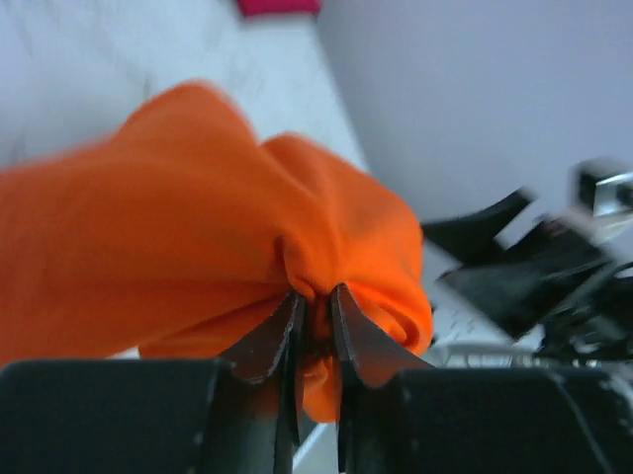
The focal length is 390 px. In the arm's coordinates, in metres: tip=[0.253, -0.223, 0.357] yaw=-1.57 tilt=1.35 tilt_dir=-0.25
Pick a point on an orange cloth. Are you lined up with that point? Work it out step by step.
Orange cloth: pixel (159, 237)
Going straight down, the gripper lands at: (317, 287)
Error right in the picture ≈ -0.051 m
Error up in the picture ≈ 0.015 m
Picture right, in the arm's axes = (cos(yaw), sin(yaw)) = (cos(-1.57), sin(-1.57)) = (0.001, -1.000)
Picture up, in the arm's axes = (-sin(yaw), cos(yaw)) = (1.000, 0.001)
Move = error right × picture right + error up × picture up = -0.051 × (0.001, -1.000) + 0.015 × (1.000, 0.001) = (0.015, 0.051) m
Goal = tip + move = (0.253, -0.223) + (0.015, 0.051) = (0.268, -0.172) m
Length of the move = √(0.015² + 0.051²) = 0.053 m
Lined up (within 0.02 m)? 0.053 ≥ 0.02, so no
